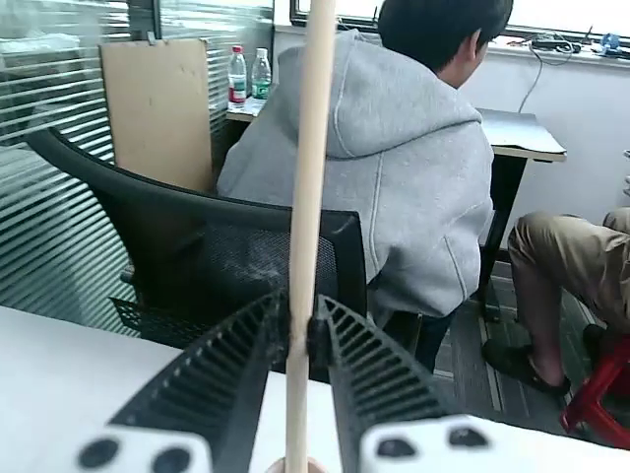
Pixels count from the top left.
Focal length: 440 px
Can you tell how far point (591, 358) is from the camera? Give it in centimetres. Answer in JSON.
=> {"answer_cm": 143.4}
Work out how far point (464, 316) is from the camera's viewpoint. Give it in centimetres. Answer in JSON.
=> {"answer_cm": 155.7}
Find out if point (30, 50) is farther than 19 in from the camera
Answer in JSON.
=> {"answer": true}
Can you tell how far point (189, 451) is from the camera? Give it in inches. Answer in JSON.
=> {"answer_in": 2.9}
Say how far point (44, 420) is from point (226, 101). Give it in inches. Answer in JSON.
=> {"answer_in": 49.9}
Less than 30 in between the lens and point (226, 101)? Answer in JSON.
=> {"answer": false}
